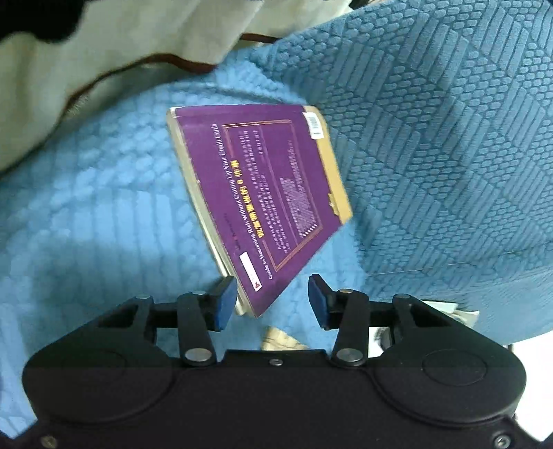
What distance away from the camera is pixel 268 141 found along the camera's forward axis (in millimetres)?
219

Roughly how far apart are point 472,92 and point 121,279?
13.72 inches

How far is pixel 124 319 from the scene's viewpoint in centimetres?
8.4

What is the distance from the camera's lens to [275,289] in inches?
8.50

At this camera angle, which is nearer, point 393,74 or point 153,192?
point 153,192

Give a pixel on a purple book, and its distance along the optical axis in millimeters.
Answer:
[262, 193], 210 millimeters

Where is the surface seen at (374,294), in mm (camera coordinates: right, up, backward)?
(171, -107, -400)

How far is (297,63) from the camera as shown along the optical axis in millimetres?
237

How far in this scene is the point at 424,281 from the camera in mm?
361

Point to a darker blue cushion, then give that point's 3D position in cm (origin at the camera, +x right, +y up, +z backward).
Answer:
(431, 137), at (18.4, 10.3, -24.9)

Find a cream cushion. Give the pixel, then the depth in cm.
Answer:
(86, 62), 8.1 cm

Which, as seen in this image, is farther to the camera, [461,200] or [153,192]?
[461,200]

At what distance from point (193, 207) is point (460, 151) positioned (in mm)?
290

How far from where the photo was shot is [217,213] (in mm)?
178

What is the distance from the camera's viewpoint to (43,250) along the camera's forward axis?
9.9 cm

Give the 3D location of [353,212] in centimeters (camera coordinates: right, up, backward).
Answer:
(12.0, 2.4, -37.0)

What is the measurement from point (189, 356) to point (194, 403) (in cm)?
1.8

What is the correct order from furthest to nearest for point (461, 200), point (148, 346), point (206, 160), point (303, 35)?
point (461, 200) > point (303, 35) > point (206, 160) > point (148, 346)

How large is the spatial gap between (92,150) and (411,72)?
28.4 centimetres

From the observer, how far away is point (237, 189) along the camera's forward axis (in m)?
0.19
